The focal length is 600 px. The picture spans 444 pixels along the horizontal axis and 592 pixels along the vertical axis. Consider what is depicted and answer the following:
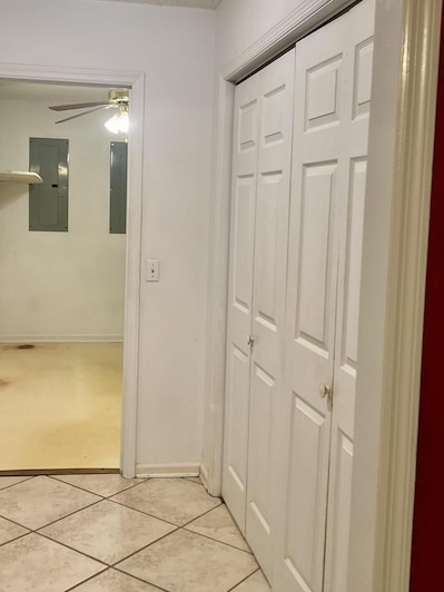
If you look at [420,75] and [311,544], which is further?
[311,544]

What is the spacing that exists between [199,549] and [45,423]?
5.67 feet

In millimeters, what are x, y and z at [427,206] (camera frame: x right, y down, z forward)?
(371, -164, 1108)

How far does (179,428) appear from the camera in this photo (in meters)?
3.25

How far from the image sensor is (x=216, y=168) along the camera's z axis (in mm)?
2980

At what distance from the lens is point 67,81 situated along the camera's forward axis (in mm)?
2913

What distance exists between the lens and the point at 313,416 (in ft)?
6.42

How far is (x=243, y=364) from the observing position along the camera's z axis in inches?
107

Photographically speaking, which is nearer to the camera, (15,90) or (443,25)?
(443,25)

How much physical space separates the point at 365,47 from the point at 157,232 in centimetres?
168

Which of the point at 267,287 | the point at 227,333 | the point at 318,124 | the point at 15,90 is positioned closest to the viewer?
the point at 318,124

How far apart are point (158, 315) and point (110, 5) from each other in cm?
159

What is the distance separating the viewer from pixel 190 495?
3054 millimetres

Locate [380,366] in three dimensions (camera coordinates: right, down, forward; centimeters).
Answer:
(30, 13, 116)

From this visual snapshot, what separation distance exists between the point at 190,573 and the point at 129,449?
0.91 m

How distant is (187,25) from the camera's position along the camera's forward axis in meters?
2.99

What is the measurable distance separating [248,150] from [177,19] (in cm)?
91

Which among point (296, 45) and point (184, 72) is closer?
point (296, 45)

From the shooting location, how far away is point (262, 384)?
2.46 m

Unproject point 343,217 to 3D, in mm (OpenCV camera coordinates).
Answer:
(344, -225, 1728)

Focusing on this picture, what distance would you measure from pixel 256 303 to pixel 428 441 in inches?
55.1

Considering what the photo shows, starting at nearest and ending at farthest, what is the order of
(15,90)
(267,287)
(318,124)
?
(318,124), (267,287), (15,90)

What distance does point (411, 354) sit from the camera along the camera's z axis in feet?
3.72
